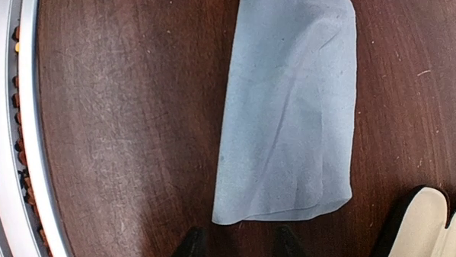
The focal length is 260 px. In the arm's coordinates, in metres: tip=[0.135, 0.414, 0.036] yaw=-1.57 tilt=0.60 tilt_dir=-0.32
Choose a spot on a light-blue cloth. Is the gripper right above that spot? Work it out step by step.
Light-blue cloth: pixel (288, 125)
Going straight down, the gripper lands at: (230, 221)
Offset right in the picture ≈ 0.030 m
Offset up in the picture ≈ 0.046 m
Picture right, in the arm's axes = (cos(yaw), sin(yaw)) = (cos(-1.57), sin(-1.57)) = (0.001, -1.000)
Picture up, in the arm's axes = (-sin(yaw), cos(yaw)) = (1.000, 0.001)
Move = offset right · picture right + offset up · picture up = 0.030 · (0.001, -1.000) + 0.046 · (1.000, 0.001) = (0.046, -0.030) m
New position = tip + move = (0.135, 0.414) + (0.046, -0.030) = (0.181, 0.384) m
Distance to move = √(0.046² + (-0.030)²) = 0.055 m
Lined up (within 0.02 m)? 0.055 ≥ 0.02, so no
